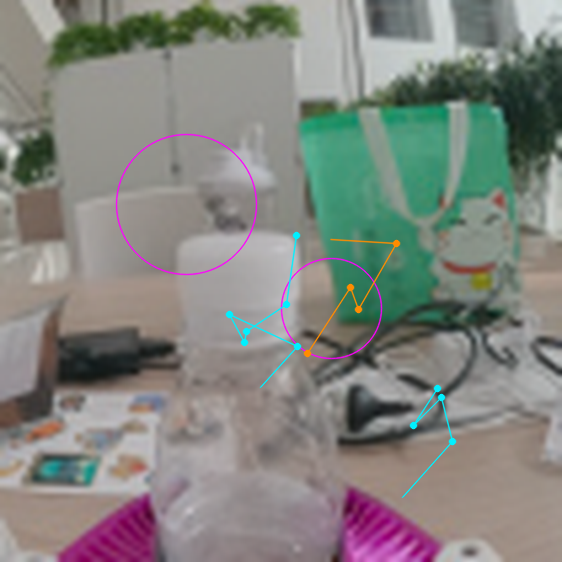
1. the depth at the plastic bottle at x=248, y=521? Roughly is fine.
approx. 4 in
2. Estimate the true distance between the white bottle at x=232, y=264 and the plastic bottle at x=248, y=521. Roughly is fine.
approx. 2 in
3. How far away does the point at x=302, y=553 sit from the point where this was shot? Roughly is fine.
approx. 4 in
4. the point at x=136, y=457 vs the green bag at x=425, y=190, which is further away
the green bag at x=425, y=190
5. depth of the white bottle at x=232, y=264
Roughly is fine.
approx. 4 in
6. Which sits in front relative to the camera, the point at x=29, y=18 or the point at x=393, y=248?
the point at x=393, y=248
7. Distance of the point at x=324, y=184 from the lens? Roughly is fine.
approx. 21 in
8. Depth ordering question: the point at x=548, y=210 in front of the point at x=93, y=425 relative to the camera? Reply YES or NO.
NO
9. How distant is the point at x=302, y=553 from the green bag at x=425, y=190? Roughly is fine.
approx. 18 in
